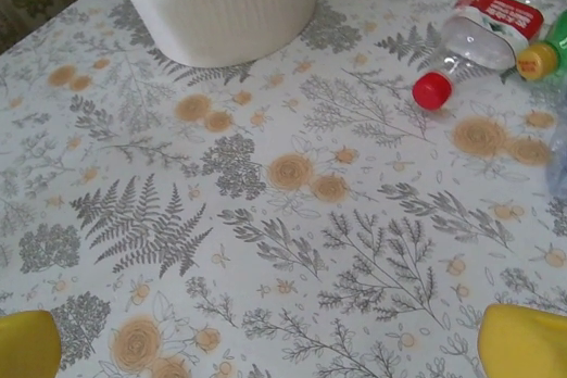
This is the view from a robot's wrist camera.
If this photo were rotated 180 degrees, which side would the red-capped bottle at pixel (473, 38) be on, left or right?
left
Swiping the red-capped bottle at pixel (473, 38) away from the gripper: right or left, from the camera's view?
right
